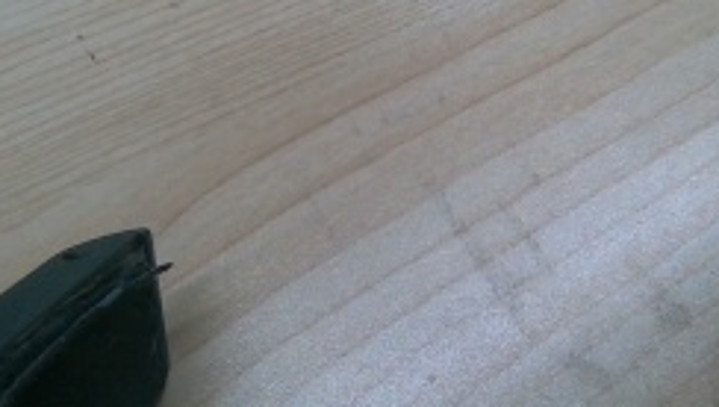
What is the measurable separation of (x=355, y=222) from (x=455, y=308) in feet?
0.07

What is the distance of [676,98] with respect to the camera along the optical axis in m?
0.12

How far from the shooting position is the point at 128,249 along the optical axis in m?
0.08

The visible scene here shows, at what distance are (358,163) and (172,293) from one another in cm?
3.8

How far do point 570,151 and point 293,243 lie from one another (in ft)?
0.17

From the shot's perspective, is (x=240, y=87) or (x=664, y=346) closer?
(x=664, y=346)

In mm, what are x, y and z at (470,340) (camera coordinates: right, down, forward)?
(17, 21, 98)

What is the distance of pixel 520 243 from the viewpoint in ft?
0.34

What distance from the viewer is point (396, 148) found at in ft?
0.38

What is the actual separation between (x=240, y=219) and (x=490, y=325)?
0.05 meters

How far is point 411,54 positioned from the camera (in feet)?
0.41

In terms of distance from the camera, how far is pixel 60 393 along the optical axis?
0.07 m

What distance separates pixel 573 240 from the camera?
105 mm

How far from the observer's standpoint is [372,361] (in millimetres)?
98

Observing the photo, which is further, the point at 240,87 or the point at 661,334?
the point at 240,87

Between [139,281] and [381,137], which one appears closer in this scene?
[139,281]

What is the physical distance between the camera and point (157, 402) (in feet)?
0.32

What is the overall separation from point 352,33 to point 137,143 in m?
0.05

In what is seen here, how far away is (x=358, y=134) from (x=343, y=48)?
0.066 ft

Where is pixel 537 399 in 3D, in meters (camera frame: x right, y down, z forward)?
(0.027, 0.029, 0.093)

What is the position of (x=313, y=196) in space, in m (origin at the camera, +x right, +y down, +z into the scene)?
(-0.008, -0.001, 0.112)
